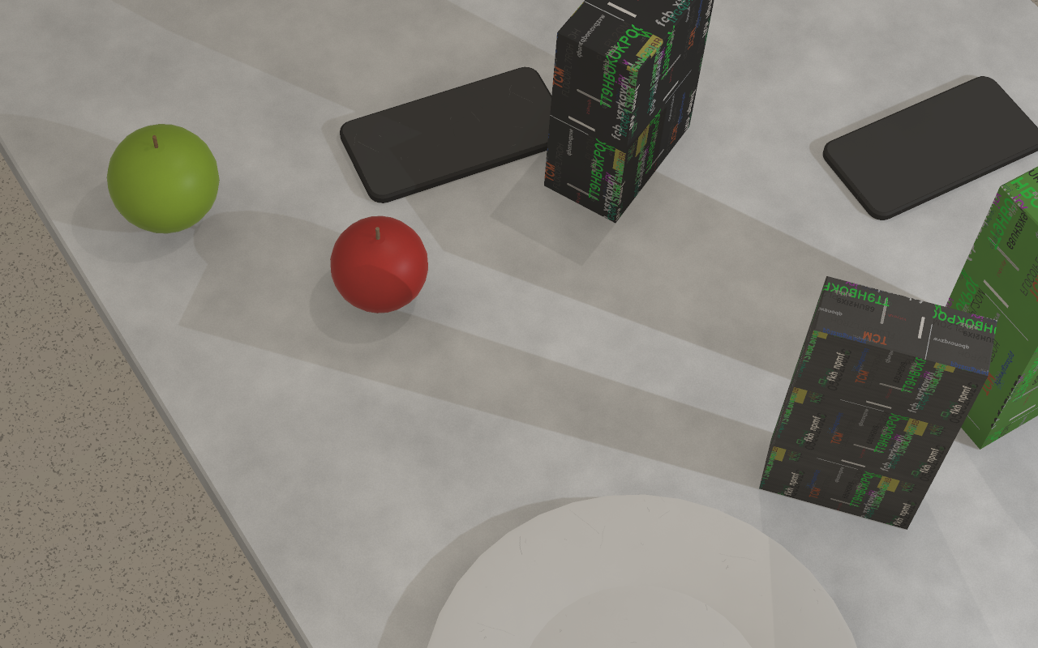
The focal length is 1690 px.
**Question:** Tell me the distance from the viewpoint to the box located at x=876, y=401. Measure in inches.
**Answer:** 36.5 inches

**Question:** Tell me the distance from the viewpoint to the phone located at x=932, y=147. Measure in inches.
**Answer:** 46.8 inches

**Question:** Tell me the distance from the viewpoint to the surface at x=937, y=420. Measure in inches.
**Answer:** 36.5 inches

**Question:** Tell me the distance from the viewpoint to the surface at x=418, y=163. Measure in inches.
**Answer:** 45.7 inches

**Question:** Tell me the distance from the viewpoint to the surface at x=967, y=169. Measure in inches.
**Answer:** 46.4 inches

**Question:** Tell me the distance from the viewpoint to the surface at x=960, y=445. Measure in inches.
**Answer:** 42.0 inches

**Question:** Could you estimate how far the surface at x=66, y=592 is from the camera in inches?
**Answer:** 66.1 inches

